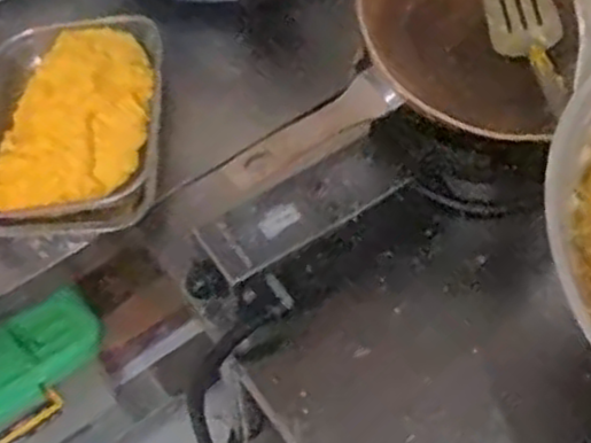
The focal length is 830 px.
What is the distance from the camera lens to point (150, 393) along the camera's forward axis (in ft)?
4.796

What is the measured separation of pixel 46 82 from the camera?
1013 mm

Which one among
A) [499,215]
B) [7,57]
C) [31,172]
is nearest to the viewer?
[499,215]

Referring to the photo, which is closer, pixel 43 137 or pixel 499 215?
pixel 499 215

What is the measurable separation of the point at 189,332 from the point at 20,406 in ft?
1.025

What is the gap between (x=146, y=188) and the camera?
3.089 feet

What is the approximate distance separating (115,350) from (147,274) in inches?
5.96

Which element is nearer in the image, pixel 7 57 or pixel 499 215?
pixel 499 215

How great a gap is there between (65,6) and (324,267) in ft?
1.862

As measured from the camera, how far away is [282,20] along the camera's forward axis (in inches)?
44.10

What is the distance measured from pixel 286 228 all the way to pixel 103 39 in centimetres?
34.4

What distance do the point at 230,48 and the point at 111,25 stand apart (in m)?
0.170

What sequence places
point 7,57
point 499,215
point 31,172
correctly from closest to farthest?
point 499,215 → point 31,172 → point 7,57

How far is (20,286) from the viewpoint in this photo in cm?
94.8

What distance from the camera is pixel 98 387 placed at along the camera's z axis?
1.405m

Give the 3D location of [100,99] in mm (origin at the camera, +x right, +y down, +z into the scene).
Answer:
(-214, -135, 964)

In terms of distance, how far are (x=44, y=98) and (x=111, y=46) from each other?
0.317ft

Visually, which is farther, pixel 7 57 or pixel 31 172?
pixel 7 57

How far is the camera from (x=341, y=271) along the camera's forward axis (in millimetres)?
878

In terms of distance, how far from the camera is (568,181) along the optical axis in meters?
0.642

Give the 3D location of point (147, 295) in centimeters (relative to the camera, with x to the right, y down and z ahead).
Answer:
(-23.4, 12.0, 136.7)

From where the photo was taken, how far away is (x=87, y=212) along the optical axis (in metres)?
0.938

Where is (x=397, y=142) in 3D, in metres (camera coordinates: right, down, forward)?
(0.104, -0.080, 0.838)
